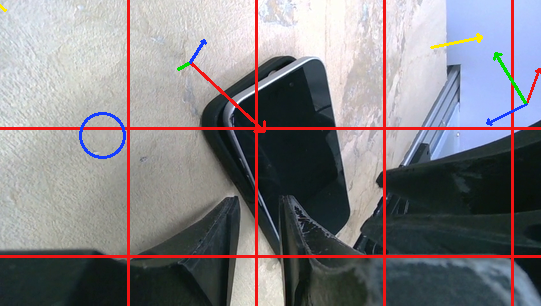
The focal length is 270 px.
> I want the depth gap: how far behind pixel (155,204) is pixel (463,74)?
36.8 cm
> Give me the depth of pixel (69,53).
9.7 cm
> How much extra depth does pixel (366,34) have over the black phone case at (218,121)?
11.3 cm
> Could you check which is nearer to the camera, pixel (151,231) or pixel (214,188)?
pixel (151,231)
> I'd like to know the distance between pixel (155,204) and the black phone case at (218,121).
4.9 cm
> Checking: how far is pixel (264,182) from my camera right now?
15.9 cm
